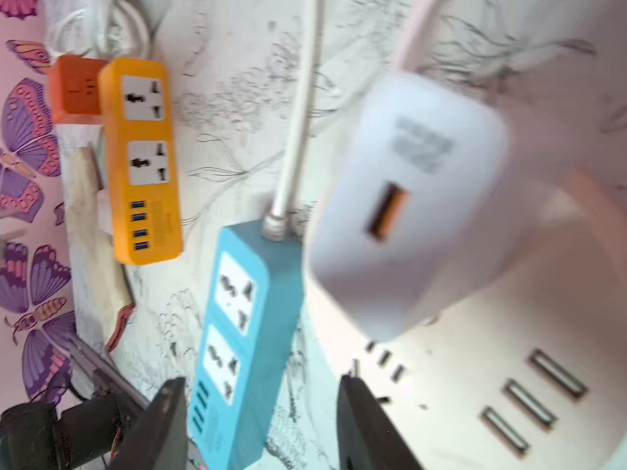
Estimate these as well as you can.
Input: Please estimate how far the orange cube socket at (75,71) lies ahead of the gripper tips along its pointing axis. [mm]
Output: about 355 millimetres
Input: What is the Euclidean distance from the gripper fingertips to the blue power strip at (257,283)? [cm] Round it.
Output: about 11 centimetres
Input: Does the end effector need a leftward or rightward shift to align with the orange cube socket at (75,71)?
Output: left
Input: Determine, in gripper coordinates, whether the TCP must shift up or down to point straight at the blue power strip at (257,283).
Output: down
